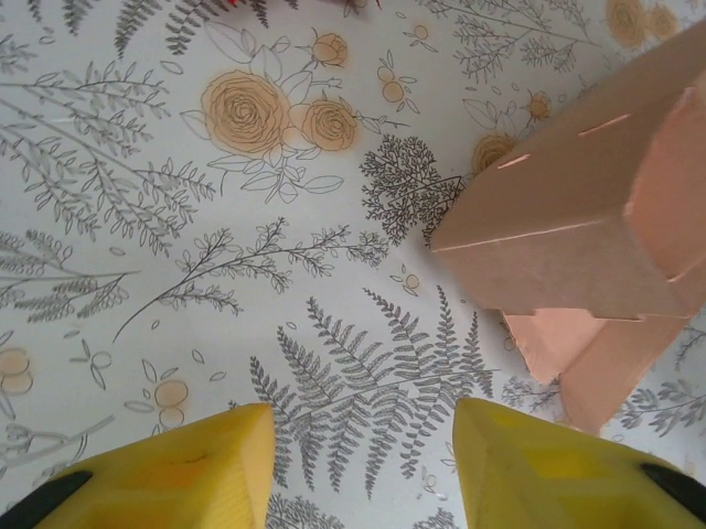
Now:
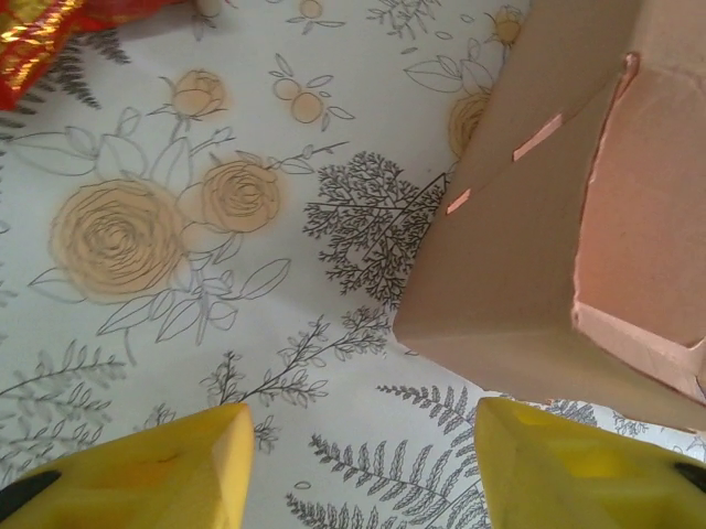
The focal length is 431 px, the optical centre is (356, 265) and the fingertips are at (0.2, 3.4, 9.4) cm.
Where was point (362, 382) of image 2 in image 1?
[355, 280]
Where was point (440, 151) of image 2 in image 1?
[464, 161]
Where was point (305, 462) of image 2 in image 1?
[299, 311]
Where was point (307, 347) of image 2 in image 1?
[330, 240]
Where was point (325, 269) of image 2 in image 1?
[363, 197]
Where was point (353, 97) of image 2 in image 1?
[424, 100]
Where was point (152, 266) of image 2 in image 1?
[258, 140]
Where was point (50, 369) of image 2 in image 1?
[170, 171]
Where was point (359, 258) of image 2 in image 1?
[386, 201]
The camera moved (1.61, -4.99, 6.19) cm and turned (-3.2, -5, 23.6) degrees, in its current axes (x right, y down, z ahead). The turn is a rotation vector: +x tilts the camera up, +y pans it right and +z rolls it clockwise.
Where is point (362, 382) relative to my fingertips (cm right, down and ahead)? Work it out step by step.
In image 1: (355, 280)
Lens distortion: small
Corrected for the turn = (355, 280) rotated by (3.2, 5, -23.6) degrees = (393, 248)
Shift in y = 248 − 382 = -134 px
Pixels from centre = 248 − 265 = -17 px
Depth = (focal length × move down − pixels from centre × move ahead) ÷ shift = (431 × (-4.99) − (-17) × 6.19) ÷ (-134) = (-2150.69 − (-105.23)) ÷ (-134) = -2045.46 ÷ (-134) = 15.3 cm
Right of the camera = (x − centre x) × depth ÷ focal length = (362 − 356) × 15.3 ÷ 431 = 0.2 cm
Down from the camera = (y − centre y) × depth ÷ focal length = (382 − 265) × 15.3 ÷ 431 = 4.2 cm
From the fingertips = (right, down, depth) − fingertips = (0.2, 4.2, 15.3) − (0.2, 3.4, 9.4) = (0.0, 0.8, 5.9) cm
Would closing now pinch that exact spot? no
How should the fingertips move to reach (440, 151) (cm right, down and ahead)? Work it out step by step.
In image 1: (464, 161)
Lens distortion: small
Corrected for the turn = (464, 161) rotated by (3.2, 5, -23.6) degrees = (448, 89)
Shift in y = 89 − 151 = -62 px
Pixels from centre = 89 − 265 = -176 px
Depth = (focal length × move down − pixels from centre × move ahead) ÷ shift = (431 × (-4.99) − (-176) × 6.19) ÷ (-62) = (-2150.69 − (-1089.44)) ÷ (-62) = -1061.25 ÷ (-62) = 17.1 cm
Right of the camera = (x − centre x) × depth ÷ focal length = (440 − 356) × 17.1 ÷ 431 = 3.3 cm
Down from the camera = (y − centre y) × depth ÷ focal length = (151 − 265) × 17.1 ÷ 431 = -4.5 cm
From the fingertips = (right, down, depth) − fingertips = (3.3, -4.5, 17.1) − (0.2, 3.4, 9.4) = (3.1, -7.9, 7.7) cm
Would closing now pinch that exact spot? no
